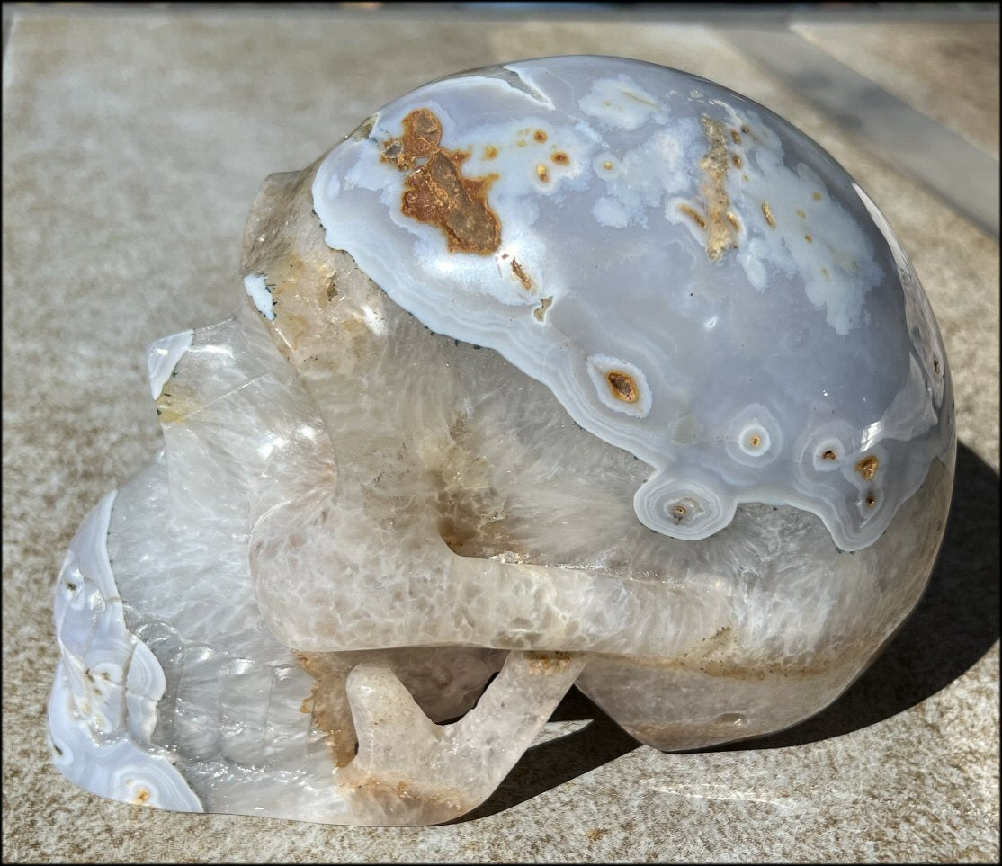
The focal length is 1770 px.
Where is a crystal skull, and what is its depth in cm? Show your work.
Position in the image: (512, 457)
Edges: (49, 724), (890, 239)
Span in the image = sqrt((890 - 49)^2 + (724 - 239)^2) = 971 px
Real span ≈ 12.5 cm
Depth = focal length * real span / span in the image = 1770 * 12.5 / 971 = 22.8 cm
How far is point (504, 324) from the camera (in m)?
0.218
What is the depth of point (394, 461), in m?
0.227
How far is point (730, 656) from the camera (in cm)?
23.3
